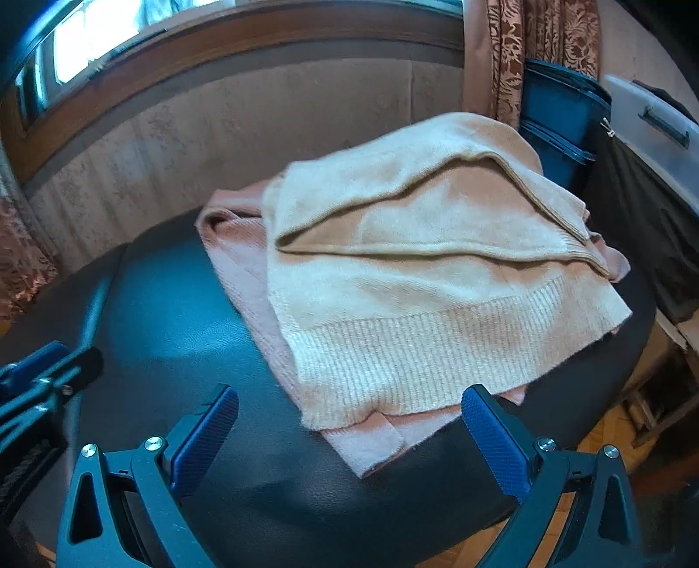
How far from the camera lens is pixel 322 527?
0.125m

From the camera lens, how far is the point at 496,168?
215mm

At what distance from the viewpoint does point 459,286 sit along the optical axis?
7.95 inches

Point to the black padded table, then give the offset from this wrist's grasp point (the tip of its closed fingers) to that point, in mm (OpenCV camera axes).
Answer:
(175, 306), offset (-199, -27, 133)

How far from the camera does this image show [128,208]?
532 millimetres

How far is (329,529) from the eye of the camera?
124 millimetres

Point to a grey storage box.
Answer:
[655,131]

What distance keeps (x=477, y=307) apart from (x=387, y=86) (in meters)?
0.572

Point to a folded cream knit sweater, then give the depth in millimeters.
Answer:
(406,306), 203 millimeters

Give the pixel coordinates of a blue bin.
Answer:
(559, 118)

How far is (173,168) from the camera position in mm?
512

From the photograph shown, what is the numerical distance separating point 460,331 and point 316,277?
0.130 metres

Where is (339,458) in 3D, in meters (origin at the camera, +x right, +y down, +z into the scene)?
(-0.006, 0.108, 0.158)

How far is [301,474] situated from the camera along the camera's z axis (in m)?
0.152

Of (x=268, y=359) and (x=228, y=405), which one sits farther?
(x=268, y=359)

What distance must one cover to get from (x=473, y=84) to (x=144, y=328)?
0.829 metres

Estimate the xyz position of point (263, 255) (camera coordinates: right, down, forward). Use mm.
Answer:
(-94, -47, 286)

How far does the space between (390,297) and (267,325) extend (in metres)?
0.105

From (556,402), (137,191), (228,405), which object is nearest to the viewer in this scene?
(228,405)

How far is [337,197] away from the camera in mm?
257

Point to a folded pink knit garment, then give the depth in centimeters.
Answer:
(245,280), 26.1 centimeters
